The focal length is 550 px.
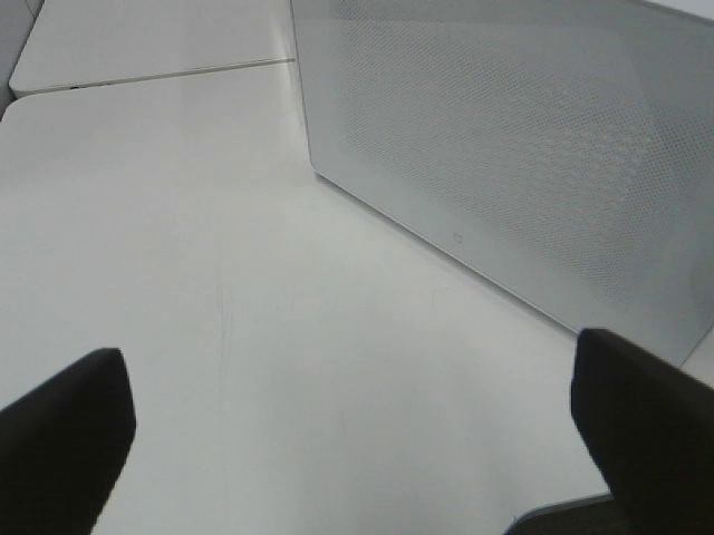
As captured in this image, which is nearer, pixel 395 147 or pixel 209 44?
pixel 395 147

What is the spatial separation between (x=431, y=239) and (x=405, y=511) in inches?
8.43

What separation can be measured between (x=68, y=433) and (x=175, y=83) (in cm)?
64.2

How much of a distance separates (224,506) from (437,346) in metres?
0.182

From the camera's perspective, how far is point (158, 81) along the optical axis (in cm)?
67.6

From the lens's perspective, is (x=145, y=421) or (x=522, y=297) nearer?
(x=145, y=421)

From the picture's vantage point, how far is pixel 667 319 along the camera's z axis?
334 mm

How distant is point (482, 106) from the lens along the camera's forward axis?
337 mm

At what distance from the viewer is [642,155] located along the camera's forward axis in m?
0.282

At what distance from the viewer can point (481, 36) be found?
1.011 ft

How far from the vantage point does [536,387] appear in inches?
15.43

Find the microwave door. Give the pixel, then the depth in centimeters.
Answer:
(524, 146), 33.2 centimeters

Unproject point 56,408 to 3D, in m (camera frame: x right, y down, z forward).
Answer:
(-0.050, 0.028, 0.093)

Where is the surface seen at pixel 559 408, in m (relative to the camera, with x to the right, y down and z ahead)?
(0.141, 0.114, 0.381)

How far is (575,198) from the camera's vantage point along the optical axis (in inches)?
12.98

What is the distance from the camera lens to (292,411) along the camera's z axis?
1.273ft

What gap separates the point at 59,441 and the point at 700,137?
277 millimetres
